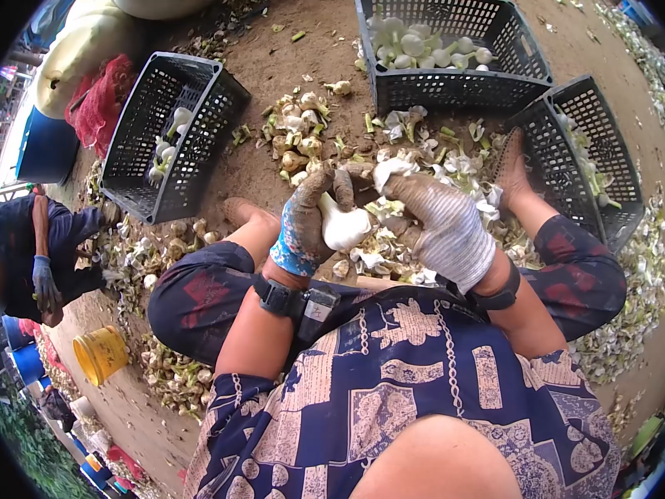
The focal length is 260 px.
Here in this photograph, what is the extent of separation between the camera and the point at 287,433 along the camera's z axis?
0.580ft

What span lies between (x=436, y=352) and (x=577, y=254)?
38.8cm

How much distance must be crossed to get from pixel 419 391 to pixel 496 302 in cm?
12.4

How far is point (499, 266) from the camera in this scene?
0.223 metres

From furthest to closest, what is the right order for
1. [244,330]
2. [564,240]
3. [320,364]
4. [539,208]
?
[539,208]
[564,240]
[244,330]
[320,364]

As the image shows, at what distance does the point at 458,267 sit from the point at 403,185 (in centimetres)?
9.2

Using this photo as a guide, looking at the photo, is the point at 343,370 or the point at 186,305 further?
the point at 186,305

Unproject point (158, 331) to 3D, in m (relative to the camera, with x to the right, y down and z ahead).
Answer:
(-0.247, 0.114, 0.287)

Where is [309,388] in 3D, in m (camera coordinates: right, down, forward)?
(-0.022, 0.128, 0.211)

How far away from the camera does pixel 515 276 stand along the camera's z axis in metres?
0.224

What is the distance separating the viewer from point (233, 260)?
1.408 ft

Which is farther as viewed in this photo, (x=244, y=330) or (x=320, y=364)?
(x=244, y=330)

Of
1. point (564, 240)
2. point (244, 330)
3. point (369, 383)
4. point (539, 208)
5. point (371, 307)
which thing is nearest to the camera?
point (369, 383)

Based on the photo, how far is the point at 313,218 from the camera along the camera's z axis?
0.259m

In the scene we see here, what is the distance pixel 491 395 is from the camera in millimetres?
166

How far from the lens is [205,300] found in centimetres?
31.7

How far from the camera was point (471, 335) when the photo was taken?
0.804 ft

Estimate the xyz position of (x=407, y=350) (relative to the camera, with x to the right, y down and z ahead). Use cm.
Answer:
(7.7, 10.6, 24.3)

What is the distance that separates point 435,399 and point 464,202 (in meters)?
0.179

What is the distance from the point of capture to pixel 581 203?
0.380m

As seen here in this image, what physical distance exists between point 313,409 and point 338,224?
0.179 m

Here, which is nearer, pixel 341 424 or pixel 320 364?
pixel 341 424

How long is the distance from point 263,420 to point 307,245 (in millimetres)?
189
